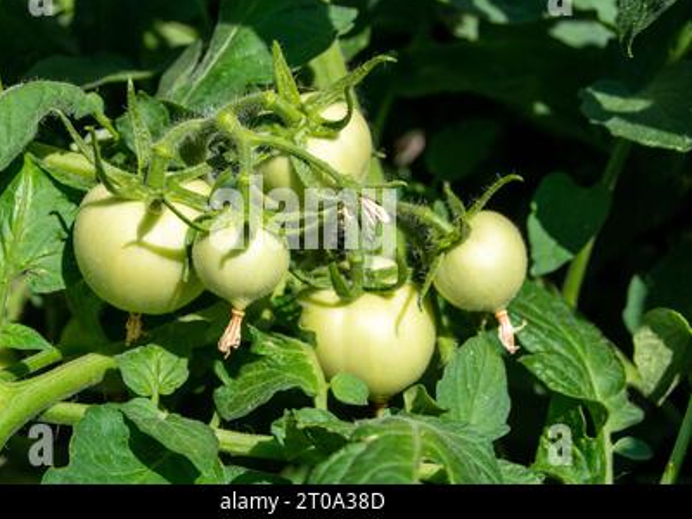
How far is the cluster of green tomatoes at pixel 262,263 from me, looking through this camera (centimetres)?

57.5

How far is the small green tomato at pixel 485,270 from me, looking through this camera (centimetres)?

61.5

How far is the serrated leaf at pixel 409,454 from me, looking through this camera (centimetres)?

53.4

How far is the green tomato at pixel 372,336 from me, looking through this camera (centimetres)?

62.2

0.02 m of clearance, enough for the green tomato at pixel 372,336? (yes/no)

No.

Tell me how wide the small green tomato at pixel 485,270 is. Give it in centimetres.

2.8

